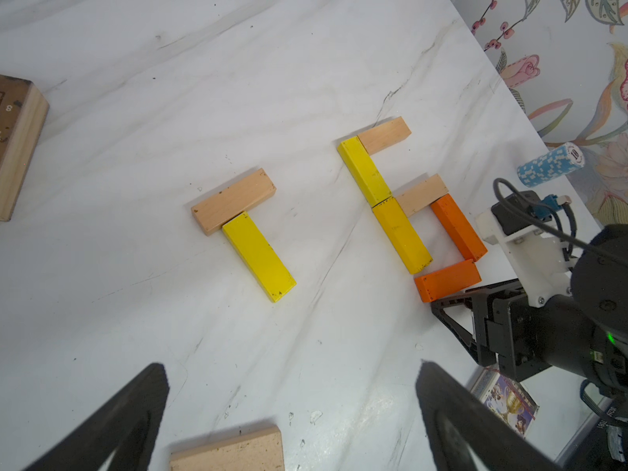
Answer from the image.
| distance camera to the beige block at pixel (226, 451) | 0.212m |
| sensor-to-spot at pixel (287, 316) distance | 0.273m |
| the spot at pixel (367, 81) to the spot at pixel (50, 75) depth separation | 0.160m |
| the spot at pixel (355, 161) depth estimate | 0.342m |
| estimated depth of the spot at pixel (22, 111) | 0.212m |
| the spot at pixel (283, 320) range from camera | 0.270m |
